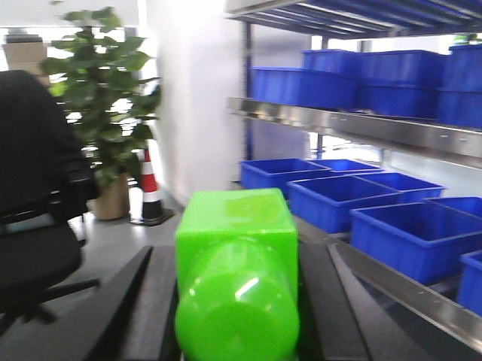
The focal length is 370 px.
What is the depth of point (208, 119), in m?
2.519
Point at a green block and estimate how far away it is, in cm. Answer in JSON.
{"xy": [236, 300], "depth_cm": 7.5}
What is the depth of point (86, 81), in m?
2.837
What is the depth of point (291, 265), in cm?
8.7
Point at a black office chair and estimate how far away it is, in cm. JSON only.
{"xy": [34, 195], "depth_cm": 167.2}
